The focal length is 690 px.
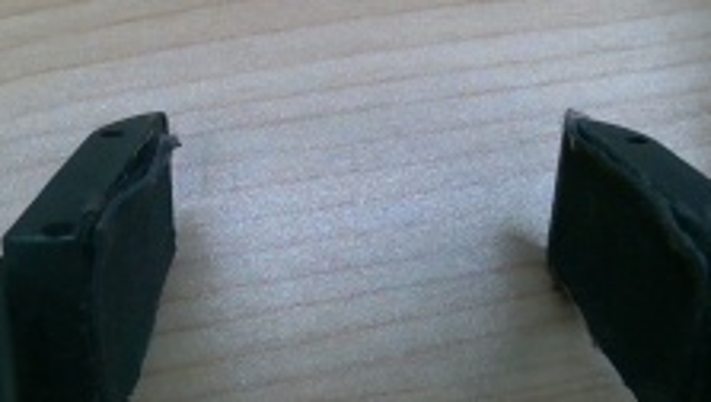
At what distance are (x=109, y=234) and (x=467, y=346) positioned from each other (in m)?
0.058

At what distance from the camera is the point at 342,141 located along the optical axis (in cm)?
11.8

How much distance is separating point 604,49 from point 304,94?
5.6 cm

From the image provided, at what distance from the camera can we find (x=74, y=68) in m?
0.120

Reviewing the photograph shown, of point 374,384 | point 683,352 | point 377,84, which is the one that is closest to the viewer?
point 683,352

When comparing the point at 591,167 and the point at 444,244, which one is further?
the point at 444,244

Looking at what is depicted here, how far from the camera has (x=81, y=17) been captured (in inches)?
4.90

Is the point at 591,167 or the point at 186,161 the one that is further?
the point at 186,161

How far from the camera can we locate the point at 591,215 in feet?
0.286

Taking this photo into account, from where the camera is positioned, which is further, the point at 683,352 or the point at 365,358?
the point at 365,358

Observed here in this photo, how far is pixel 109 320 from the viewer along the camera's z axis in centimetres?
7.1

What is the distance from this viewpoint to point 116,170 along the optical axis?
3.00 inches

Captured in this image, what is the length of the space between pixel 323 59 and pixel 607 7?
0.184 ft

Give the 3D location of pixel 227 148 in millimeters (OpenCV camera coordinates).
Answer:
(-22, -9, 116)

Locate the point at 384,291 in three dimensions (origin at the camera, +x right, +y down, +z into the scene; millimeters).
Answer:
(4, 14, 109)

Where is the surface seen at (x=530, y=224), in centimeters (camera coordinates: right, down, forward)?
(2.8, 0.4, 11.5)

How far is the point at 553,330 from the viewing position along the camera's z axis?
10.8 centimetres

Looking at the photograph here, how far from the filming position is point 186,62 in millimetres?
122

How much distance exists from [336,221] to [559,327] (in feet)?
0.122

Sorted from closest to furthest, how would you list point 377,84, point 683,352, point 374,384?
point 683,352
point 374,384
point 377,84

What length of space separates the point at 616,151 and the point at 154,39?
82 mm

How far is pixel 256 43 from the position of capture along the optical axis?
0.411 ft

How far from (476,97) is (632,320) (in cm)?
5.4
